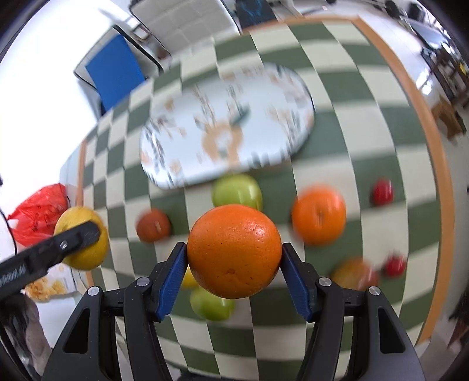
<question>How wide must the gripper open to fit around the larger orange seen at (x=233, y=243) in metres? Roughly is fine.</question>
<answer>0.06</answer>
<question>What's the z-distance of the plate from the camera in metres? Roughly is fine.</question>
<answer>0.24</answer>
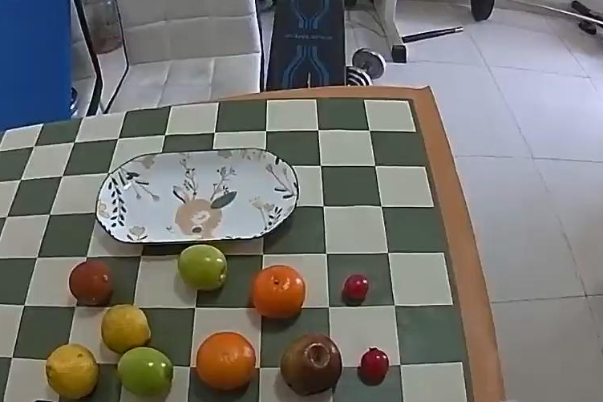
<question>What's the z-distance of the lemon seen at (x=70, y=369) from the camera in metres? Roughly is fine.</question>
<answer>0.51</answer>
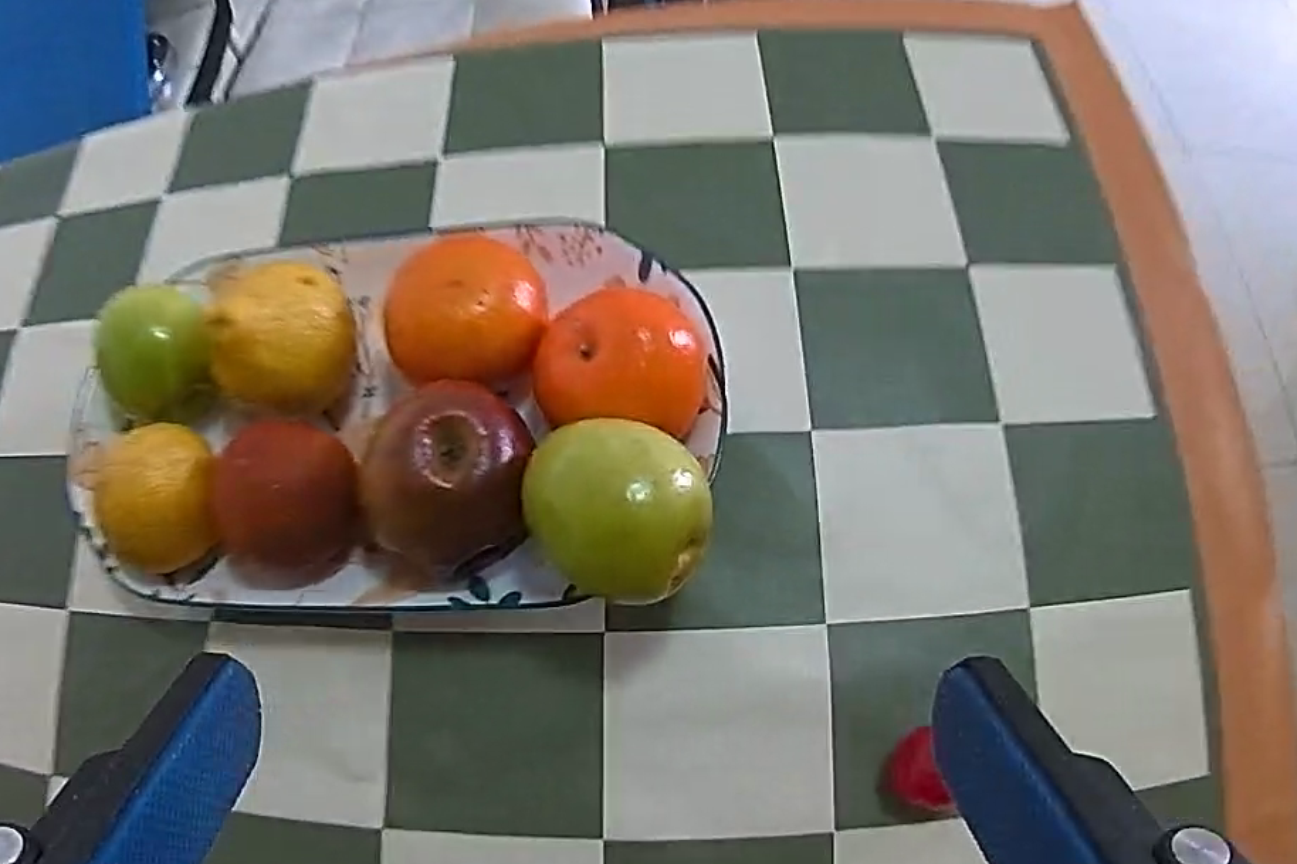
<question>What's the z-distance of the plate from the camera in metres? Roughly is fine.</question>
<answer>0.35</answer>
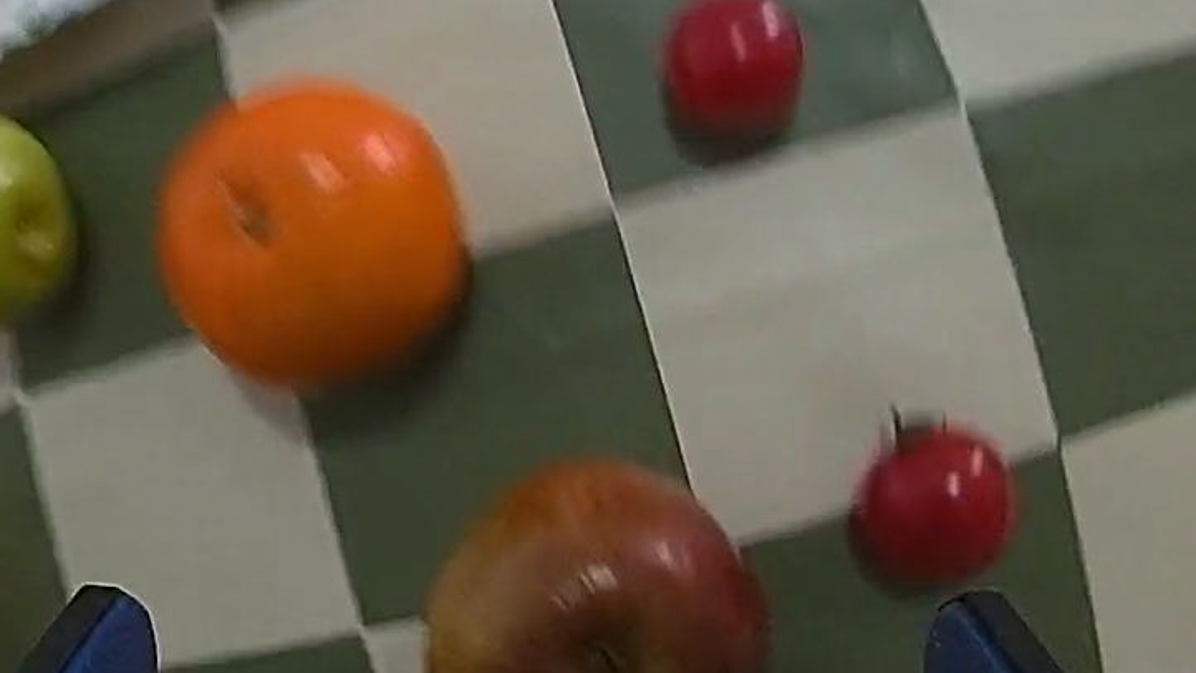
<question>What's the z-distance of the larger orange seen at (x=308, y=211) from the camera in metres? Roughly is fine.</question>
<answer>0.18</answer>
